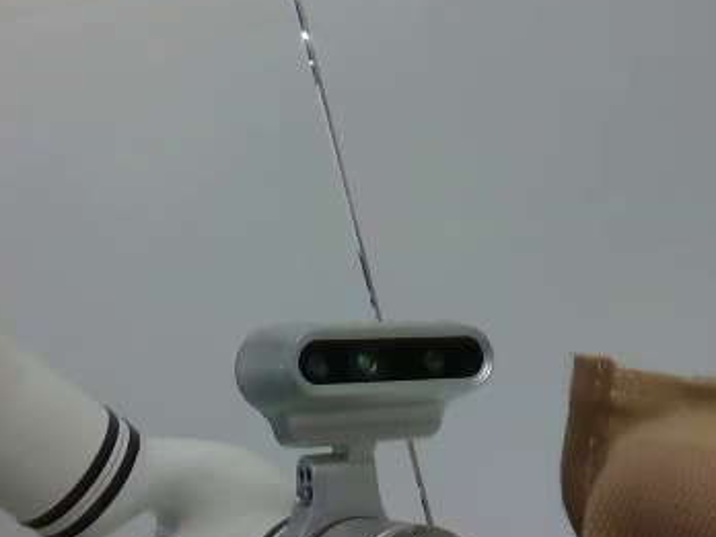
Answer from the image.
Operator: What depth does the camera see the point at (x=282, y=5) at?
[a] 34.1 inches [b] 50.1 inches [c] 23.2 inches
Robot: [a]
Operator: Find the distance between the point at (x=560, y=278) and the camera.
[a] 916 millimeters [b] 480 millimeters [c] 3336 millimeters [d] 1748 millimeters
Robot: [a]
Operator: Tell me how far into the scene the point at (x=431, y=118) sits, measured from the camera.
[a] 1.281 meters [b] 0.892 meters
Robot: [b]
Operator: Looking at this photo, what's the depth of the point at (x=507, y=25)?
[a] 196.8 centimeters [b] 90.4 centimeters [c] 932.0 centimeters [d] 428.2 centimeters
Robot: [b]
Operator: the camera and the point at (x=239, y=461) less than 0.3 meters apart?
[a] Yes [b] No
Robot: [b]
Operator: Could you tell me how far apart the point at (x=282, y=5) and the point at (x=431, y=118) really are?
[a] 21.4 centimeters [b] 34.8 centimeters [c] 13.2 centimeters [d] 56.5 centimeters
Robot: [c]
